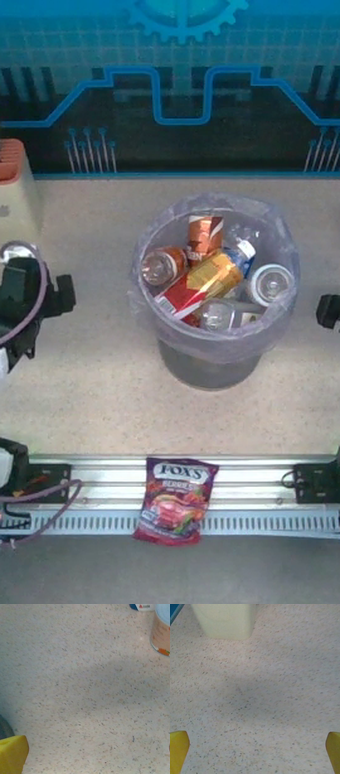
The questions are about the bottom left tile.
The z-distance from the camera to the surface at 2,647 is 33.3 centimeters.
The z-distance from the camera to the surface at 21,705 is 26.4 centimeters.
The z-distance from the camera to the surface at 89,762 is 19.5 centimeters.
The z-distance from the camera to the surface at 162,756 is 17.0 centimeters.
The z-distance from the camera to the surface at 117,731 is 19.7 centimeters.
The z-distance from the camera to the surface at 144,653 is 22.3 centimeters.
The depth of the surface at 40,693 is 25.9 centimeters.
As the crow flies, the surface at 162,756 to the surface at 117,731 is 6.3 centimeters.
